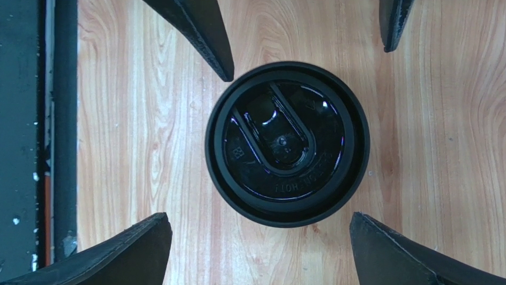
Would you mind estimating how wide the round black plastic lid near [287, 139] is? Use cm. Tell me briefly. Around 8.3 cm across.
